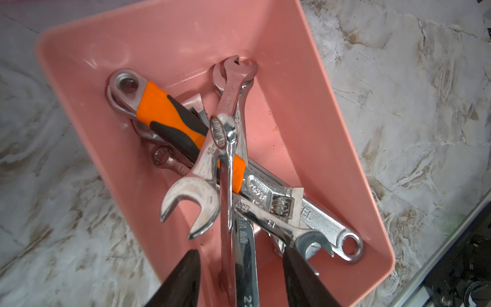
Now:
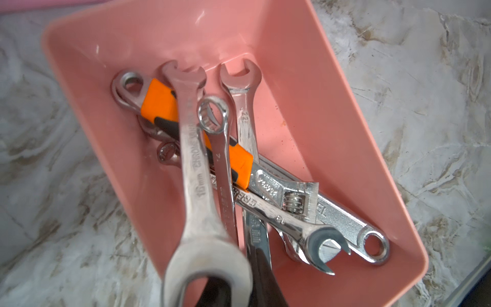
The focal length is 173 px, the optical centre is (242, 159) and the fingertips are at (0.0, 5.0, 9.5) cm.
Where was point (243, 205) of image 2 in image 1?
[236, 209]
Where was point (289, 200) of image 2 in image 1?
[276, 204]
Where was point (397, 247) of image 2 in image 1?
[369, 246]
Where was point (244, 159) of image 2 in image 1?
[238, 165]
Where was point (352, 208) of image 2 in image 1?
[333, 210]
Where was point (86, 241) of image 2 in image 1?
[81, 244]
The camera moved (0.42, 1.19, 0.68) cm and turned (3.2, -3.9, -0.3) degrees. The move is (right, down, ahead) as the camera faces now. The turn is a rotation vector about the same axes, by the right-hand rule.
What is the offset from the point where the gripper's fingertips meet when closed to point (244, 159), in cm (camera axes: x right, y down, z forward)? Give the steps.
Same point in image 1: (238, 165)
Lens distortion: small
With the camera's turn undone = (238, 165) rotated by (-3.2, 3.9, 0.3) degrees = (250, 175)
Parallax in y = 175 − 159 = 16 px
Pixels from centre = 175 − 159 = 16 px
Depth = (focal length × move down − pixels from centre × move ahead) ÷ parallax = (173 × 1.19 − 16 × 0.68) ÷ 16 = (205.87 − 10.88) ÷ 16 = 194.99 ÷ 16 = 12.2 cm
Right of the camera = (x − centre x) × depth ÷ focal length = (244 − 242) × 12.2 ÷ 173 = 0.1 cm
Down from the camera = (y − centre y) × depth ÷ focal length = (159 − 159) × 12.2 ÷ 173 = 0.0 cm
Offset = (right, down, depth) − fingertips = (0.1, 0.0, 12.2) − (0.0, 5.0, 9.5) = (0.1, -5.0, 2.7) cm
Between the fingers? no
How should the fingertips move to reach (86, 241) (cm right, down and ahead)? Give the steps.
Same point in image 1: (81, 244)
Lens distortion: small
With the camera's turn undone = (81, 244) rotated by (-3.2, 3.9, 0.3) degrees = (97, 250)
Parallax in x = 97 − 86 = 11 px
Pixels from centre = 97 − 242 = -145 px
Depth = (focal length × move right − pixels from centre × move ahead) ÷ parallax = (173 × 0.42 − (-145) × 0.68) ÷ 11 = (72.66 − (-98.6)) ÷ 11 = 171.26 ÷ 11 = 15.6 cm
Right of the camera ≈ -14.2 cm
Down from the camera ≈ 6.9 cm
Offset = (right, down, depth) − fingertips = (-14.2, 6.9, 15.6) − (0.0, 5.0, 9.5) = (-14.2, 1.9, 6.1) cm
Between the fingers? no
